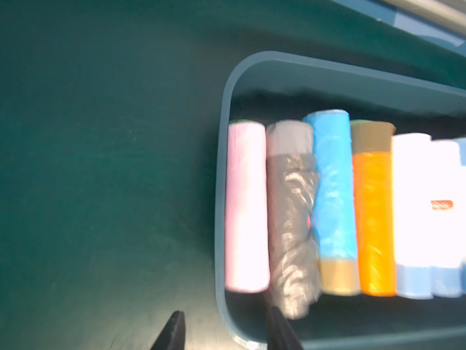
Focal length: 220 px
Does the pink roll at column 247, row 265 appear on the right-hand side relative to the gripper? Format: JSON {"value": true}
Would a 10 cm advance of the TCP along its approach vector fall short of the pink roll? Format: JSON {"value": false}
